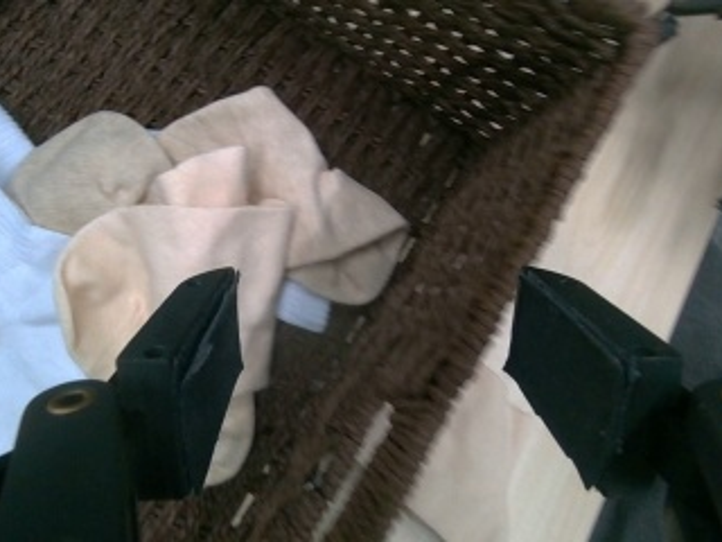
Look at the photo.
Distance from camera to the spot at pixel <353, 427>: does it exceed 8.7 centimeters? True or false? True.
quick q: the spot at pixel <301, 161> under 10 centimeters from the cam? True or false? False.
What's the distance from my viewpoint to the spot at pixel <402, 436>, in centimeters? Approximately 14.5 centimeters.
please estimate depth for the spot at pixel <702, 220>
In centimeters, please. 32.2 centimeters from the camera.
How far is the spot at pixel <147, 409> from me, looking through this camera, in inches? Roughly 2.6 inches from the viewpoint.
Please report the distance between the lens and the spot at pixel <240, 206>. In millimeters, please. Estimated at 188 millimeters.
